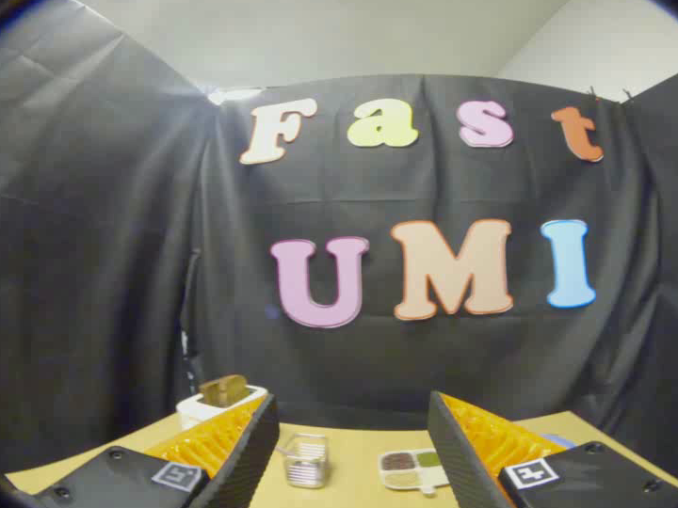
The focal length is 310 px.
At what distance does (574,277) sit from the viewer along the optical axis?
758mm

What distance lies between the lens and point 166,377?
787mm

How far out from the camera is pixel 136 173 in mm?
823

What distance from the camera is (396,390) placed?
0.779m

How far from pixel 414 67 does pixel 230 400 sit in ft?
6.887

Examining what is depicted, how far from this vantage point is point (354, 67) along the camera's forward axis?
1.584 m

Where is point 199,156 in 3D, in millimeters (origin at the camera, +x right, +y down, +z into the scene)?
(-555, -448, 1081)

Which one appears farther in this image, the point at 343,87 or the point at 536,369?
the point at 343,87

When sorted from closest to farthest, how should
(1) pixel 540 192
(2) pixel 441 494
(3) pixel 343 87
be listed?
1. (2) pixel 441 494
2. (1) pixel 540 192
3. (3) pixel 343 87

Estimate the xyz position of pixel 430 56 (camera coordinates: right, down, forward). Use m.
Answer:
(0.530, -1.443, 1.496)

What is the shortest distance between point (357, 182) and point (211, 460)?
935mm

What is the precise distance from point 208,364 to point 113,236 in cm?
55.8

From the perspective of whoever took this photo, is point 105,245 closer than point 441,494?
No

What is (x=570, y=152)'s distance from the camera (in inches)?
34.05

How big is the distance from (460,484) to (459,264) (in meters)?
0.809

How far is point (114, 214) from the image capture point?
0.748 m

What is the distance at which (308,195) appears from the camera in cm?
96.4

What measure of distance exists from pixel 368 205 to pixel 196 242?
60.3 cm

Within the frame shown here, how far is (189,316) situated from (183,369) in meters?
0.202

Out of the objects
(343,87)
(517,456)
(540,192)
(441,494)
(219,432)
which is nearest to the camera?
(517,456)

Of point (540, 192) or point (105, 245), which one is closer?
point (105, 245)

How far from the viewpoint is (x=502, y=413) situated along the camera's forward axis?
2.296ft

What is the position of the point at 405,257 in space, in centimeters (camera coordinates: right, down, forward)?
(18.7, 0.9, 85.8)
